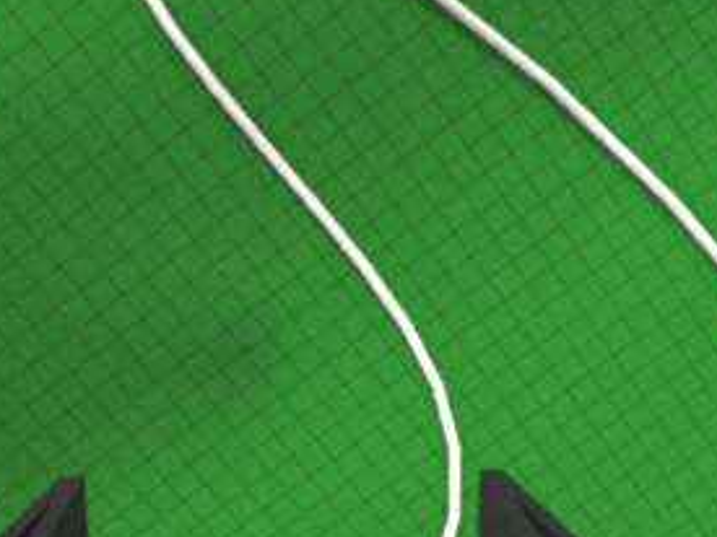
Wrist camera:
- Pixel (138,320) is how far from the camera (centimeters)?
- ~21.4 centimeters.
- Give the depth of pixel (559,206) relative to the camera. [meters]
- ~0.224 meters.
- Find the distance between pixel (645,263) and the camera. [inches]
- ~9.1 inches.
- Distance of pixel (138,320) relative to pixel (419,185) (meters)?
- ~0.088 meters.
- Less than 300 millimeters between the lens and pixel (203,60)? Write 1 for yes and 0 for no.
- 1
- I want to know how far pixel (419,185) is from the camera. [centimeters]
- ~21.7 centimeters.
